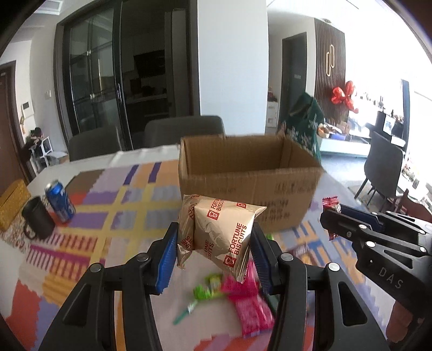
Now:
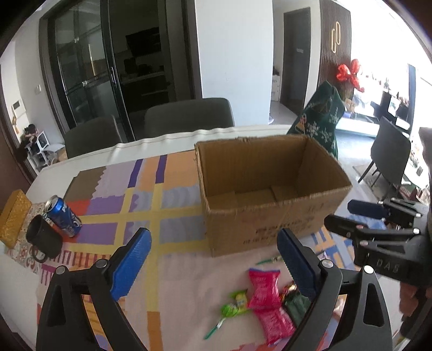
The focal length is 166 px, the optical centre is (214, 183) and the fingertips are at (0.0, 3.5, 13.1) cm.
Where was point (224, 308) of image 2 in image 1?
[196, 287]
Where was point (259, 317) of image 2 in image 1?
[234, 303]
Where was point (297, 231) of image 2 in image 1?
[274, 219]
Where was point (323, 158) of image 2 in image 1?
[298, 152]
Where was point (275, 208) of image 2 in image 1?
[242, 180]
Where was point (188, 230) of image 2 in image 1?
[171, 219]
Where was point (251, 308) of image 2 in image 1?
[225, 292]
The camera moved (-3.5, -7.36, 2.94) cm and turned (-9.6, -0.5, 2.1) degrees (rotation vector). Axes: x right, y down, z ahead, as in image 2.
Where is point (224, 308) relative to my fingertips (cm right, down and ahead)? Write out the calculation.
In image 1: (196, 287)
Lens distortion: too large to triangulate
Depth ≈ 20.2 cm
Right of the camera ≈ 1.6 cm
Down from the camera ≈ 19.1 cm
Offset = (right, down, depth) − fingertips = (1.6, 19.1, 20.2) − (0.0, 3.5, 13.1) = (1.6, 15.6, 7.1) cm
Is that point where the fingertips would close? no
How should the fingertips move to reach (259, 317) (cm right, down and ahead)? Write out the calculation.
In image 1: (234, 303)
Lens distortion: too large to triangulate
Depth ≈ 19.4 cm
Right of the camera ≈ 7.2 cm
Down from the camera ≈ 21.3 cm
Offset = (right, down, depth) − fingertips = (7.2, 21.3, 19.4) − (0.0, 3.5, 13.1) = (7.2, 17.8, 6.3) cm
Is that point where the fingertips would close? no
